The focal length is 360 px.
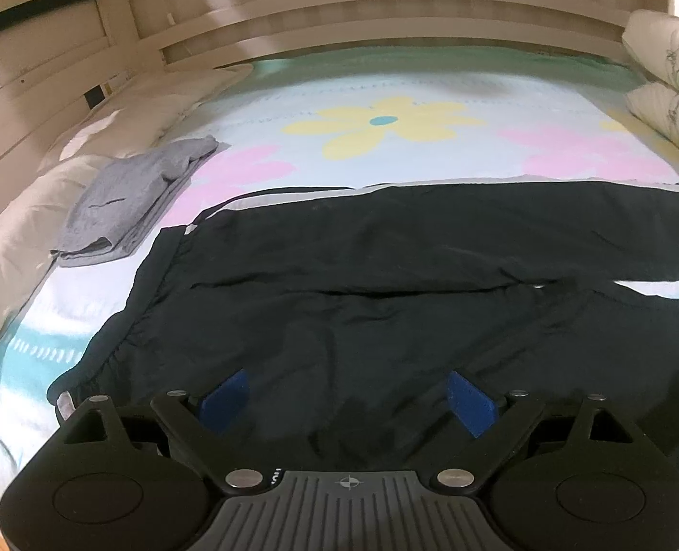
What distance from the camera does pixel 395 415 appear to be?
221mm

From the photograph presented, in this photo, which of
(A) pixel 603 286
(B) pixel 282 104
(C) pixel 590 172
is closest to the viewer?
(A) pixel 603 286

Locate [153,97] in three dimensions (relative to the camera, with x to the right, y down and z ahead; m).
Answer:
(-0.510, -0.491, 0.795)

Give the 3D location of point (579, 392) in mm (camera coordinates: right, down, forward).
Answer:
(168, 81, 200)

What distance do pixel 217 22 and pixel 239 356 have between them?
3.760ft

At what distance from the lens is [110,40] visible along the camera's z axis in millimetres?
814

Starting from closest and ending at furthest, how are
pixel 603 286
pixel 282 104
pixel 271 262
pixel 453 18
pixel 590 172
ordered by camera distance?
1. pixel 603 286
2. pixel 271 262
3. pixel 590 172
4. pixel 282 104
5. pixel 453 18

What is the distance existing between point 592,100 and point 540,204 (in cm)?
57.2

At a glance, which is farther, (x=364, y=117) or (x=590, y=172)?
(x=364, y=117)

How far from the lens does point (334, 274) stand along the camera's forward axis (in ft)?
1.04

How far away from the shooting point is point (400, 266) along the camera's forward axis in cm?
29.9

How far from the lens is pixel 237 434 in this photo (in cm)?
22.7

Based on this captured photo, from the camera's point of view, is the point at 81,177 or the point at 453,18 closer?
the point at 81,177

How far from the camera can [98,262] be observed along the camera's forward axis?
422 mm

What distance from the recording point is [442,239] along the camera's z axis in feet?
1.03

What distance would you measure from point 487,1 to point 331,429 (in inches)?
48.06

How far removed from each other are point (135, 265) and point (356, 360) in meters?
0.32

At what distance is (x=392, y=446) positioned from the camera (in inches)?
8.09

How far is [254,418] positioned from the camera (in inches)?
9.23

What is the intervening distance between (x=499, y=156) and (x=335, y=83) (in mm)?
505

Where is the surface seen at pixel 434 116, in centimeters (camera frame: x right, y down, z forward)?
(16.4, -28.0, 56.5)

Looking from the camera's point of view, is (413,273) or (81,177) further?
(81,177)
